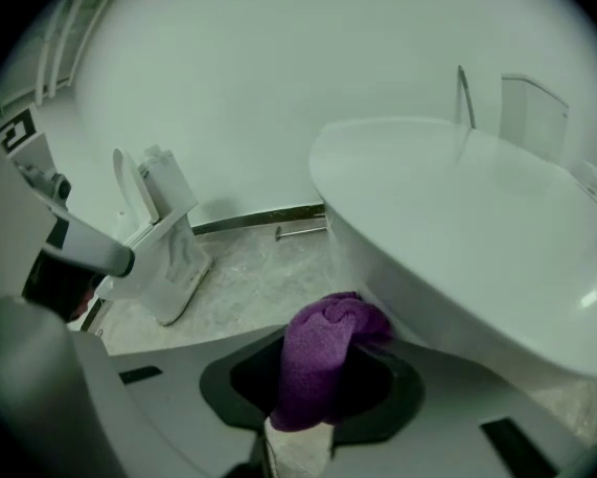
How far does the purple cloth at pixel (325, 353) sit from the spot at (228, 217)? I need it in m.

1.303 metres.

What's the z-distance of the purple cloth at pixel (325, 353) from the camera? I need it in m.

0.071 metres.

Distance of the spot at (213, 121) from camera < 2 metres? Yes or no?

Yes.

Work out which of the spot at (290, 395) and the spot at (238, 329) is closer to the camera.

The spot at (290, 395).

how far away is the spot at (199, 202) from the camera in this shot
I need it in m.

1.192 metres.

Tell me how far into the scene the spot at (223, 220) sits, measured from the camera. I need it in m.

1.248 metres.

